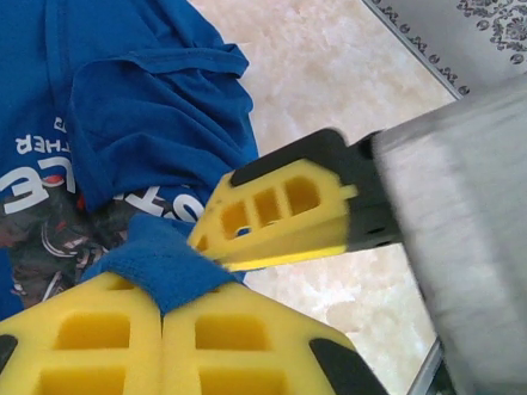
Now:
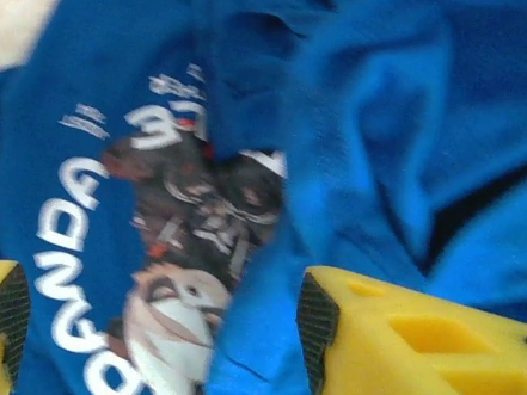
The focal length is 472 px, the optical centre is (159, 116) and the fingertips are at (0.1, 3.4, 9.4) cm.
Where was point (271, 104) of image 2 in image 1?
[136, 145]
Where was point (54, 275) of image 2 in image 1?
out of view
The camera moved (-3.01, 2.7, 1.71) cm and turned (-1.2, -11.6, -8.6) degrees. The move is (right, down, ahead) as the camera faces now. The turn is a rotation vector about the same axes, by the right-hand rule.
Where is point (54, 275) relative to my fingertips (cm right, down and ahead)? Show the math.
Match in image 1: out of view, so can't triangulate
Estimated depth: about 26.5 cm
Right of the camera = (x - centre x) * depth / focal length = (54 - 159) * 26.5 / 472 = -5.9 cm
Down from the camera = (y - centre y) * depth / focal length = (275 - 116) * 26.5 / 472 = 8.9 cm
From the fingertips = (right, down, depth) - fingertips = (-5.9, 8.9, 26.5) - (0.1, 3.4, 9.4) = (-6.0, 5.5, 17.1) cm
Would the fingertips close on that exact spot? no
